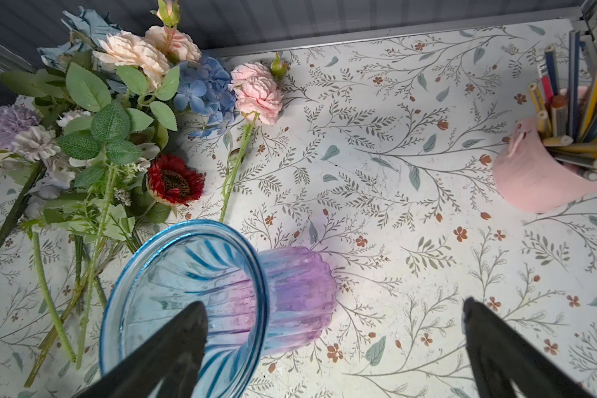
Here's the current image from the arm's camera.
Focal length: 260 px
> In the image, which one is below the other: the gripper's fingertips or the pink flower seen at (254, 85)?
The gripper's fingertips.
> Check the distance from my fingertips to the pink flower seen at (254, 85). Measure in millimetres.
346 millimetres.
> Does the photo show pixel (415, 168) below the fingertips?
No.
